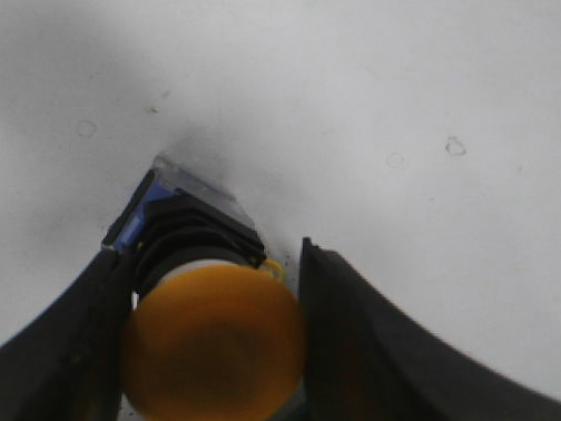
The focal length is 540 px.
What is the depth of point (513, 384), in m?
0.071
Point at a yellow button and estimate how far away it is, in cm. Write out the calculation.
Location: (214, 343)
Opposite edges: (121, 352), (304, 352)
Apparent size = 304 - 121 = 183 px
Real size ≈ 3.5 cm
Distance from the camera = focal length · real size / apparent size = 540 · 3.5 / 183 = 10.3 cm
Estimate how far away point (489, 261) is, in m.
0.214
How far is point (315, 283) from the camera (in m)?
0.115
